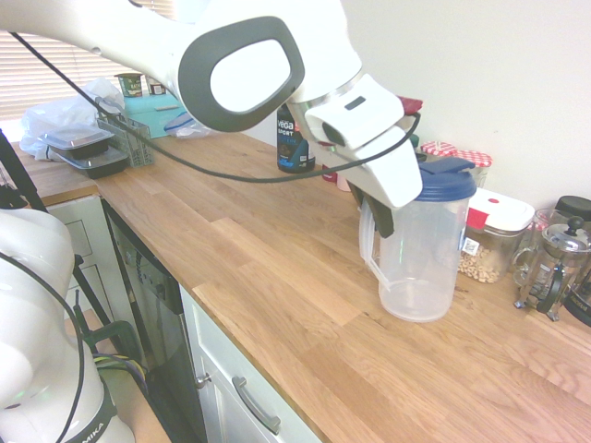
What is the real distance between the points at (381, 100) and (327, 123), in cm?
5.4
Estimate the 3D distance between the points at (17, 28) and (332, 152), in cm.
31.2
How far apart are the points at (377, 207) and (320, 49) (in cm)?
20.0
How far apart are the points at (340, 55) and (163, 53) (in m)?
0.182
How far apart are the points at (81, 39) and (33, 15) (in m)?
0.044
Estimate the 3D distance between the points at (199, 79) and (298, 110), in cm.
11.2
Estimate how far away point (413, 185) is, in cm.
35.0
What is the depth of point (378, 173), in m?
0.335
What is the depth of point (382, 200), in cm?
36.5
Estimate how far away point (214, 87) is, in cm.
29.0
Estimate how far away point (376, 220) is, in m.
0.459
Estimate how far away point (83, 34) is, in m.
0.334
